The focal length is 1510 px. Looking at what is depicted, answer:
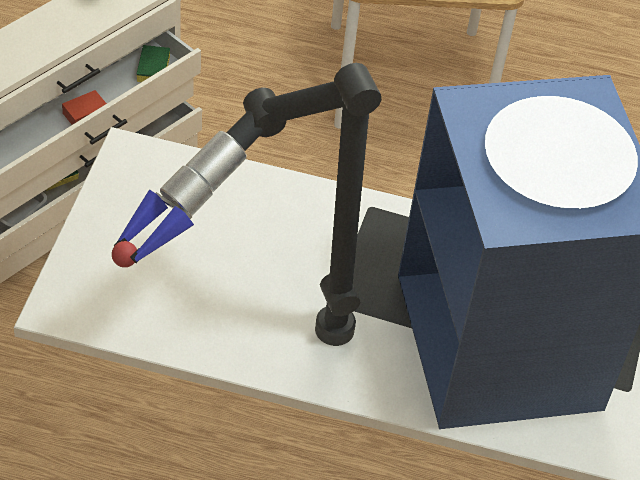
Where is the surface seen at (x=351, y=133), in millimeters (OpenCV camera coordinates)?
(46, -157, 2217)

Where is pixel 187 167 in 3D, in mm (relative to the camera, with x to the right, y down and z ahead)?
(-201, -110, 2285)

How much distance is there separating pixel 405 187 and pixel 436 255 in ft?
4.508

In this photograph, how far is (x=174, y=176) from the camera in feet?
7.502

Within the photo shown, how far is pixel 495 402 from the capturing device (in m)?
2.483

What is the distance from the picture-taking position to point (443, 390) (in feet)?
8.402

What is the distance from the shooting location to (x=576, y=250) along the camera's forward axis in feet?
7.211

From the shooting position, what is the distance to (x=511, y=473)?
3292mm

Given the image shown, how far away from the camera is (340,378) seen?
8.426 ft

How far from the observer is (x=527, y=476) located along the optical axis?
329.1 centimetres

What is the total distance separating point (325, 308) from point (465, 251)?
0.297 meters

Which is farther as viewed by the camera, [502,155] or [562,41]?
[562,41]

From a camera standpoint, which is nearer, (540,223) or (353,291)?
(540,223)

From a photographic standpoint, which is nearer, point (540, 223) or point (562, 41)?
point (540, 223)

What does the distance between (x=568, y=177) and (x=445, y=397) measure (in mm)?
437

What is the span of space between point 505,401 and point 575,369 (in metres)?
0.128

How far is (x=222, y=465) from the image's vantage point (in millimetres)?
3248
